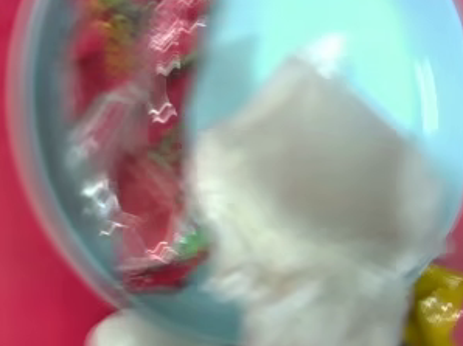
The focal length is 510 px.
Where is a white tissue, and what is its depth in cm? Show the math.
Pixel: (316, 191)
Endpoints: (215, 290), (439, 246)
Apparent size = sqrt((439 - 215)^2 + (290 - 246)^2) = 228 px
True size ≈ 7.0 cm
Distance from the camera = focal length * true size / apparent size = 510 * 7.0 / 228 = 15.7 cm
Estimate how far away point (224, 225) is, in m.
0.17
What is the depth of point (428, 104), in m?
0.22
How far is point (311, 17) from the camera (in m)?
0.21
